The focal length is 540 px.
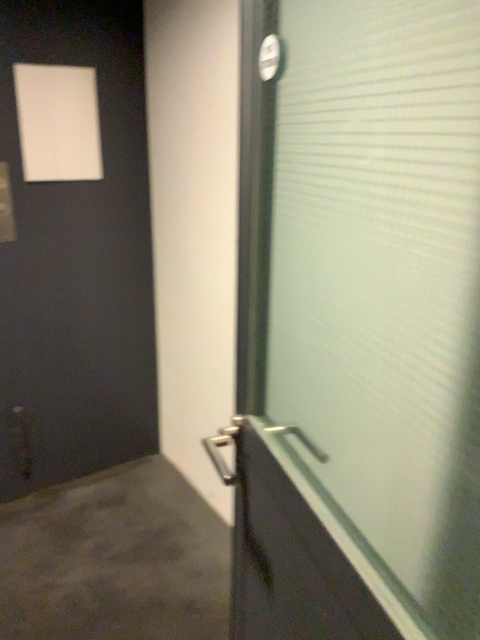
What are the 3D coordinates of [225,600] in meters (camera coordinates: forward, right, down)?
(1.91, -0.05, 1.02)

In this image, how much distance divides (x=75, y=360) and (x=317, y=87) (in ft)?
6.43

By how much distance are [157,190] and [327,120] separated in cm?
176

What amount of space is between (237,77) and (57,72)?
1399mm

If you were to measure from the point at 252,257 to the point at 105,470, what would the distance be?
6.58 feet

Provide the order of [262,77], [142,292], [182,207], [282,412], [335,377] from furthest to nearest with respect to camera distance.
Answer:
[142,292] > [182,207] > [282,412] > [262,77] > [335,377]

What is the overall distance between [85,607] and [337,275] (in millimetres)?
1714

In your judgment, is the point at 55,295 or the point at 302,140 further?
the point at 55,295

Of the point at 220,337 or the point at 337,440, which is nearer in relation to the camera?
the point at 337,440

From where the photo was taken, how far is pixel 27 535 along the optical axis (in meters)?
2.21

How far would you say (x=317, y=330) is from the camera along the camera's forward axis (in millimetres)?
756

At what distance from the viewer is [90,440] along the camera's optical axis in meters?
2.58

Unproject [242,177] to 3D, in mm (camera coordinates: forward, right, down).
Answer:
(926, 6, -232)

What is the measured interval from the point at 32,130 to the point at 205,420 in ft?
4.44

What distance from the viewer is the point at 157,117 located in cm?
225

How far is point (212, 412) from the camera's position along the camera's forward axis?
2279 millimetres

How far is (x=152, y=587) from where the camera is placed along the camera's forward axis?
196 centimetres

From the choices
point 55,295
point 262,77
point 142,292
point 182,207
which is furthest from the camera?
point 142,292

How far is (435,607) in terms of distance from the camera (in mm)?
601

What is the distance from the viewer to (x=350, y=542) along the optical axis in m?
0.73

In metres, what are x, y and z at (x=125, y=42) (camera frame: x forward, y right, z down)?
(2.13, -0.45, -1.07)

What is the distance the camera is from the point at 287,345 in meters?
0.85

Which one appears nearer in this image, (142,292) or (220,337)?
(220,337)
